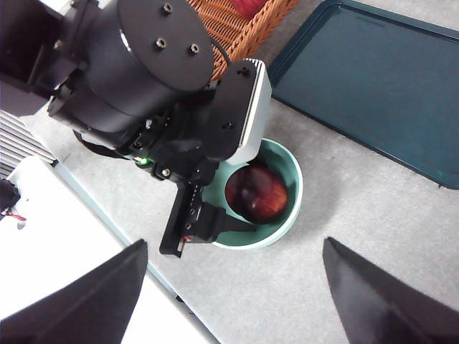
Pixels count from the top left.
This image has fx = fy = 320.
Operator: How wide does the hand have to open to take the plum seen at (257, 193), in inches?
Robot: Just about 2.4 inches.
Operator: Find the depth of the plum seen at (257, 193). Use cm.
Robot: About 30.6 centimetres from the camera.
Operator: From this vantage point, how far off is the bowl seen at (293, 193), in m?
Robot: Its depth is about 0.318 metres.
